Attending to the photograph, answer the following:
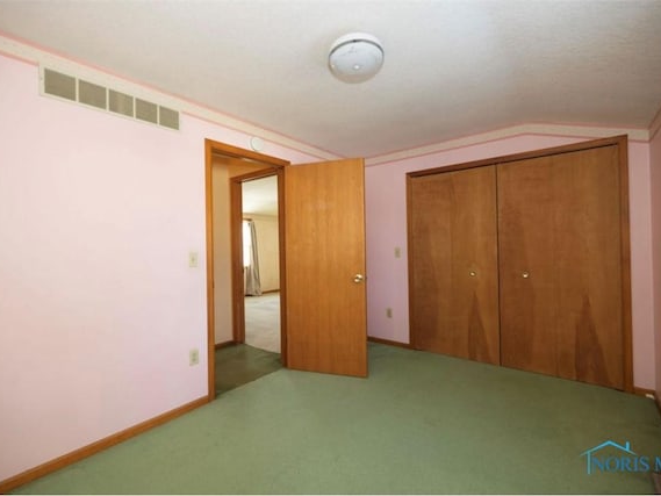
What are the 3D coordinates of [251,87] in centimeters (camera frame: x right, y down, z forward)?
(-52, -107, 207)

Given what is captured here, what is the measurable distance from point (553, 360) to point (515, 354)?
292mm

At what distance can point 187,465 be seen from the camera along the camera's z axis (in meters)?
1.66

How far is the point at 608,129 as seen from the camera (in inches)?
94.2

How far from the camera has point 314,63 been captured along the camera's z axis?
5.83ft

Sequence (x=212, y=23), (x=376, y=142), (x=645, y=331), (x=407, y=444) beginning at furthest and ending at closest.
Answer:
(x=376, y=142) > (x=645, y=331) > (x=407, y=444) > (x=212, y=23)

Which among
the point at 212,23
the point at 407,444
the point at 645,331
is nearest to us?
the point at 212,23

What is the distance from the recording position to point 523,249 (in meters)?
2.76

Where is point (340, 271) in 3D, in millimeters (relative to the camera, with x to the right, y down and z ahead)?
(98, 207, 2770)

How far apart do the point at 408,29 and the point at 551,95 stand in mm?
1307

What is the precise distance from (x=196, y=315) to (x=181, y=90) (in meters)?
1.58

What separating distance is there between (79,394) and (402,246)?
2.96 m

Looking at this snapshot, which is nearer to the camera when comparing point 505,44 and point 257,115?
point 505,44

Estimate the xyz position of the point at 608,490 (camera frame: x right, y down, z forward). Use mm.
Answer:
(1293, 1128, 1400)

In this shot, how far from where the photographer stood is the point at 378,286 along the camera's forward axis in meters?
3.73

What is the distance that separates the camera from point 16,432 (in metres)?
1.57

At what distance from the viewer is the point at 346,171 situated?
2758 mm

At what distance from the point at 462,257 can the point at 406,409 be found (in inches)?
63.3

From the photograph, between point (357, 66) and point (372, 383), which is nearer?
point (357, 66)

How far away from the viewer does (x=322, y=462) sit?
5.40ft

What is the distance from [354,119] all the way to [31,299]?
94.7 inches

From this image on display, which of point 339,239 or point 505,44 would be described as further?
point 339,239

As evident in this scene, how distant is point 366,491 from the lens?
56.5 inches
